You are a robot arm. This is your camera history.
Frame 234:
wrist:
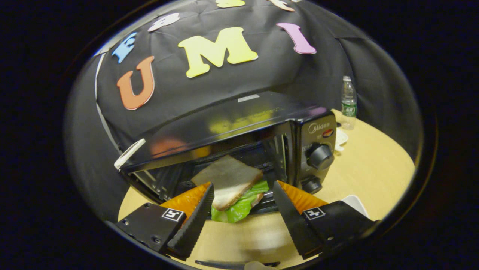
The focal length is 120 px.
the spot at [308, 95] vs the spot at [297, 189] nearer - the spot at [297, 189]
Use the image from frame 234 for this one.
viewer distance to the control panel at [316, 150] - 12 cm
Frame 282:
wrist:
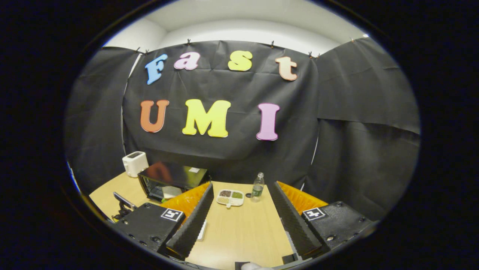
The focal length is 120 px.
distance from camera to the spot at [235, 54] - 77 cm
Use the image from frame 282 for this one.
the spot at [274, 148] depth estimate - 87 cm
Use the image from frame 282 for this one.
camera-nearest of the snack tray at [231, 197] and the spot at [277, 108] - the snack tray at [231, 197]
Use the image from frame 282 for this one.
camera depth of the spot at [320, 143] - 82 cm
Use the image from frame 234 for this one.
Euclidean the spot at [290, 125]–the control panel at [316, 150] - 5 cm
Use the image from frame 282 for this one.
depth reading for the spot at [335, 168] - 60 cm
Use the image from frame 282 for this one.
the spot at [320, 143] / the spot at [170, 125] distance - 118 cm
